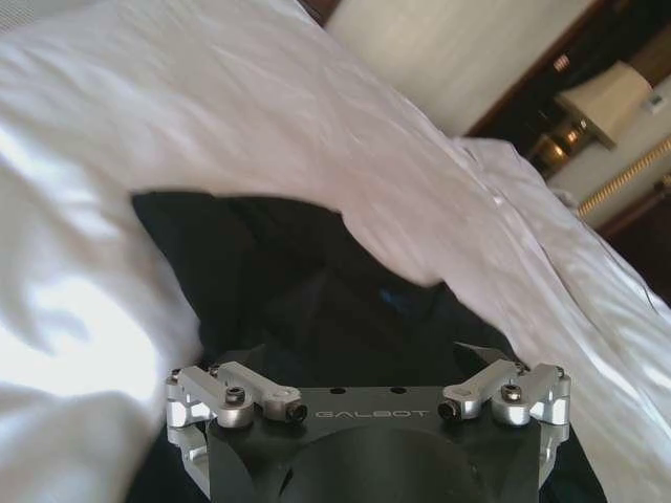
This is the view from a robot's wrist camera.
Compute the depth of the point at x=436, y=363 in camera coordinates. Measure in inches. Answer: 16.1 inches
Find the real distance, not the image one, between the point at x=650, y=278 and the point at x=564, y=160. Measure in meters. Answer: 0.836 meters
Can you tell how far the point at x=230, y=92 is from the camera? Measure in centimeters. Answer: 50.4 centimeters
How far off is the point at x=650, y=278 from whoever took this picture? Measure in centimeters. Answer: 186.4 centimeters
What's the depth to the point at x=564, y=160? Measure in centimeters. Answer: 237.4 centimeters
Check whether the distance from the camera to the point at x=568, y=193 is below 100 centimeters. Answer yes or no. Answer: no
